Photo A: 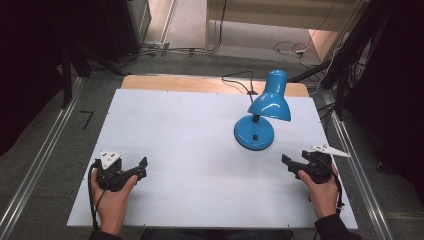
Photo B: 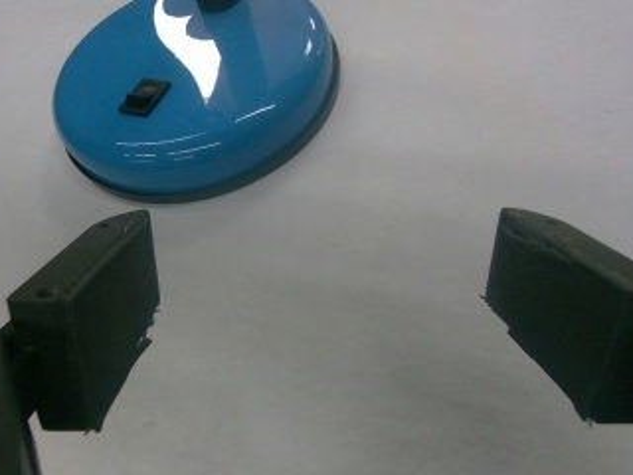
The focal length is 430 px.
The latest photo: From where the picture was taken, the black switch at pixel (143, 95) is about 178 mm away.
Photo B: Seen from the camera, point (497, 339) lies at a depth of 139 mm.
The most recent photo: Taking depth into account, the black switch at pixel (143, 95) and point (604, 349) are 178 mm apart.
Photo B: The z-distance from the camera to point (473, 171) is 174 mm.
